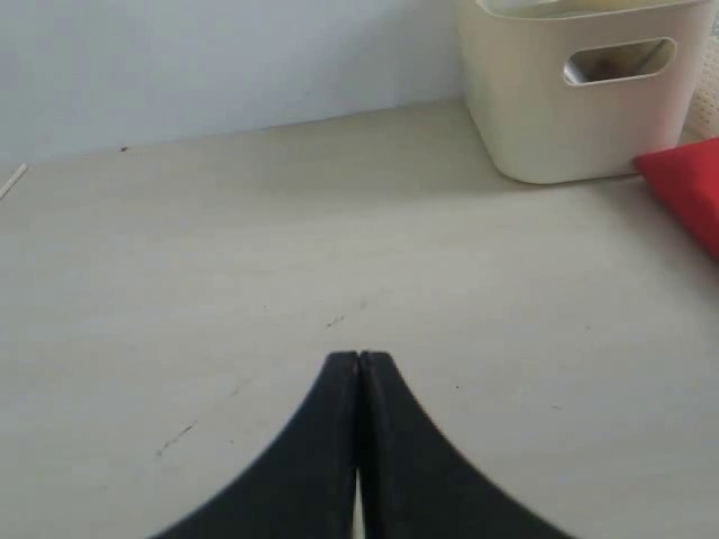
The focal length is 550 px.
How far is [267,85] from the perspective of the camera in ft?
2.07

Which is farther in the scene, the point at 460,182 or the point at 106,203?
the point at 106,203

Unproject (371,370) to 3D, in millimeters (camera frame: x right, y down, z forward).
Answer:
(3, 24, 105)

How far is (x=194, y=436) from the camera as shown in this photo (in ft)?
1.04

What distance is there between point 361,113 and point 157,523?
0.49 m

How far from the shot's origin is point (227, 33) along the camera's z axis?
0.59 meters

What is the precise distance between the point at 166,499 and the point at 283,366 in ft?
0.32

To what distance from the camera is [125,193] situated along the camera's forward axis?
1.880ft

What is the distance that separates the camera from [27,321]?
42.3cm

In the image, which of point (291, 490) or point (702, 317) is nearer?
point (291, 490)

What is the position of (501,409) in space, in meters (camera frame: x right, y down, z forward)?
(0.079, 0.090, 0.304)

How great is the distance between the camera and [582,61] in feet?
1.60

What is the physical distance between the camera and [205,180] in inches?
22.63

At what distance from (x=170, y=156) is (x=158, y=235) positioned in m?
0.17

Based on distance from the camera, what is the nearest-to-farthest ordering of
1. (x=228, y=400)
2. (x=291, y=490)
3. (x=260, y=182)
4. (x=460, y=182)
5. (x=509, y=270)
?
(x=291, y=490) → (x=228, y=400) → (x=509, y=270) → (x=460, y=182) → (x=260, y=182)

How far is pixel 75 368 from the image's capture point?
1.230ft

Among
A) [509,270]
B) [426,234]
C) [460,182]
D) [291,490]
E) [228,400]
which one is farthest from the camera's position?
[460,182]

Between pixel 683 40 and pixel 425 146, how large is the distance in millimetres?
242

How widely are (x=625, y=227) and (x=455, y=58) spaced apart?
11.87 inches

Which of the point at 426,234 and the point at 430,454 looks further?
the point at 426,234

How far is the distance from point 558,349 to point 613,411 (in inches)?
1.90

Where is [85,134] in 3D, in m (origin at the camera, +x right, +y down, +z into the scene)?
(-0.318, -0.129, 0.652)

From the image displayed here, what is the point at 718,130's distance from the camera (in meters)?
0.49
